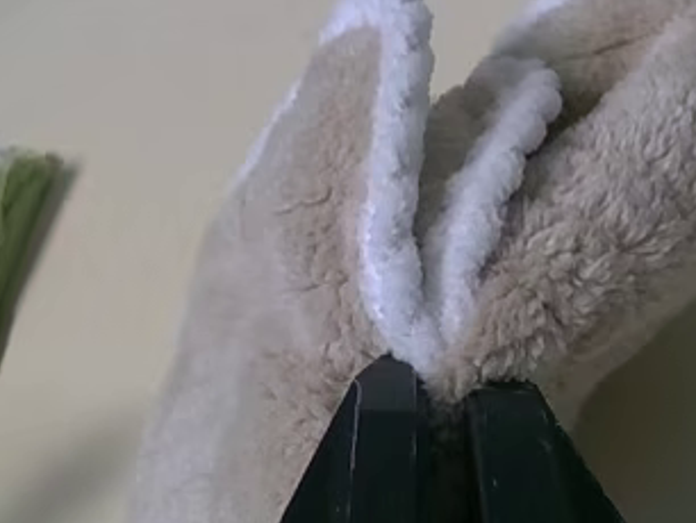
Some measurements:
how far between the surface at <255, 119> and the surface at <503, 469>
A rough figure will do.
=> The direct distance between the surface at <255, 119> and the surface at <503, 469> works out to 21 centimeters.
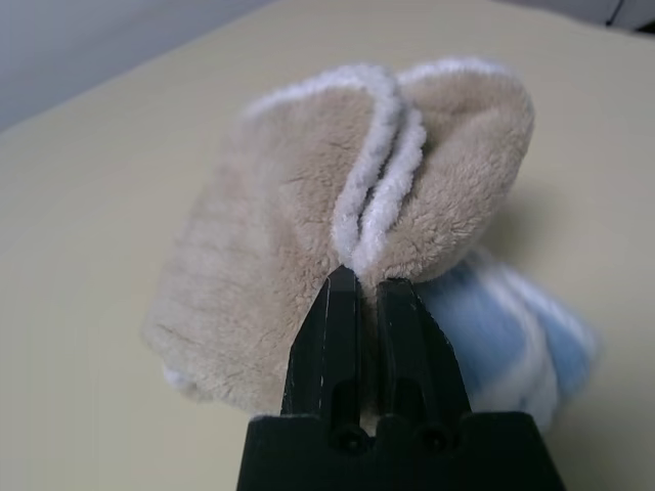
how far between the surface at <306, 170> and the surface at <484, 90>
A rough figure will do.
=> The direct distance between the surface at <306, 170> and the surface at <484, 90> works out to 7 centimeters.
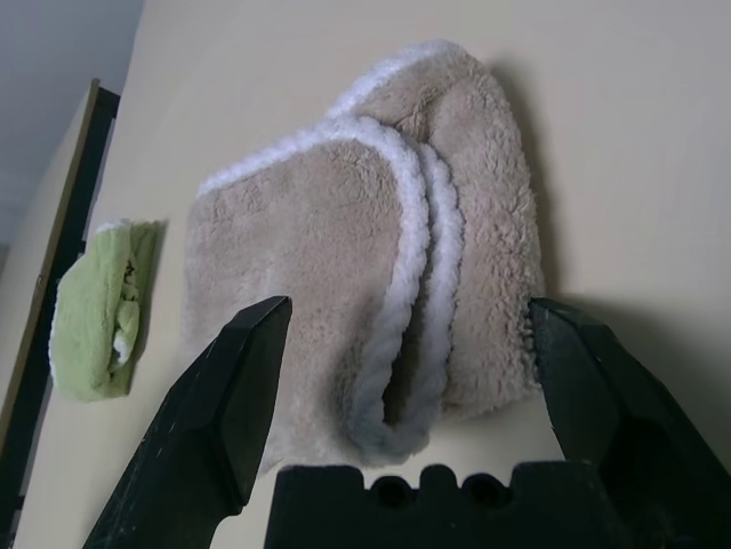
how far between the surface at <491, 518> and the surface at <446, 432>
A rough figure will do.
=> The direct distance between the surface at <491, 518> and the surface at <446, 432> works out to 8 centimeters.
